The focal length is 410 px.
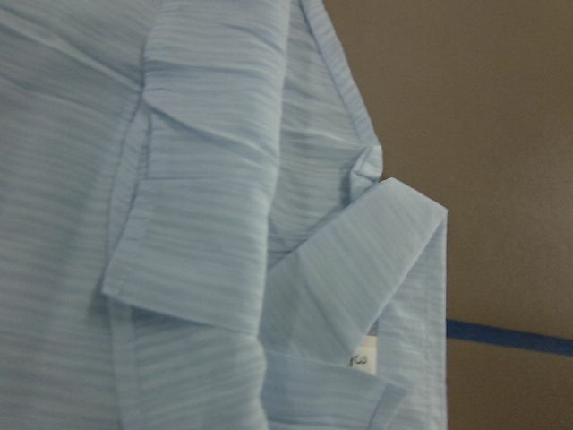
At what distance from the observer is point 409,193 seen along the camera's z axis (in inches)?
9.05

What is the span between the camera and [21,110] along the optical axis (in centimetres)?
17.7

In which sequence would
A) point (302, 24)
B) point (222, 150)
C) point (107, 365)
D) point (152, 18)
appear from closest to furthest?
1. point (107, 365)
2. point (222, 150)
3. point (152, 18)
4. point (302, 24)

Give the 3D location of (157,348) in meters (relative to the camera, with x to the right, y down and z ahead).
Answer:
(-0.053, 0.055, 0.168)

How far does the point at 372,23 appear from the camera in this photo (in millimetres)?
266

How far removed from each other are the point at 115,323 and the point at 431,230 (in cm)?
16.3

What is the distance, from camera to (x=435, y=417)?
198 millimetres

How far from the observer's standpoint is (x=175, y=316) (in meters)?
0.170

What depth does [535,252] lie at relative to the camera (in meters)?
0.256

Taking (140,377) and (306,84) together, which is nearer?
(140,377)

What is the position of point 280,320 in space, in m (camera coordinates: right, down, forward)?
(-0.003, 0.049, 0.189)

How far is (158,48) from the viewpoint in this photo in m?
0.208

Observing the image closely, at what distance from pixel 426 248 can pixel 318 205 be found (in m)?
0.065

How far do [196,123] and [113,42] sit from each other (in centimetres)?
6.0

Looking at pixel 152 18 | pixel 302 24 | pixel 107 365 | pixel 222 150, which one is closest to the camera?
pixel 107 365

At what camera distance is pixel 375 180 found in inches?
9.06

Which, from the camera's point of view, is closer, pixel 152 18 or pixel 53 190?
pixel 53 190

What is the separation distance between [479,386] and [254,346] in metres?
0.128

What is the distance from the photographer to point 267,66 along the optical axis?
0.209m

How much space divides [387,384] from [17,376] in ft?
0.501

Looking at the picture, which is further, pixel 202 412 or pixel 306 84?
pixel 306 84

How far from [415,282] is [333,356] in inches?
2.41

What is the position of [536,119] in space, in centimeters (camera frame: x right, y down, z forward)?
(17.6, -6.6, 29.2)
